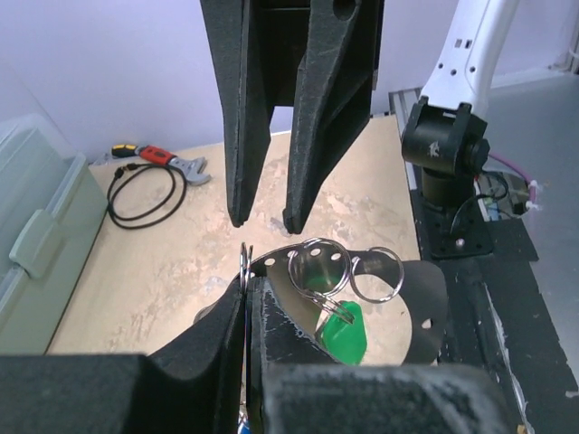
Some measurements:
camera to pixel x=179, y=281 distance pls
Reply in plain English. I'd estimate 0.564 meters.
how much farther is pixel x=554, y=103 compared to pixel x=272, y=359
Reply in plain English. 0.543 meters.
What distance separates pixel x=570, y=375 from the camera? Reply in plain English. About 0.360 meters from the camera.
Distance, pixel x=554, y=103 to pixel x=333, y=165? Reply in plain English. ~0.621 meters
Please estimate how far pixel x=361, y=85 lies from pixel x=570, y=375. Reply in plain English. They're about 0.356 meters apart.
which one is more distant pixel x=66, y=32 or pixel x=361, y=85
Reply in plain English. Pixel x=66, y=32 is further.
What distance separates pixel x=333, y=165 from the camera? Reply in plain English. Maybe 0.167 meters.
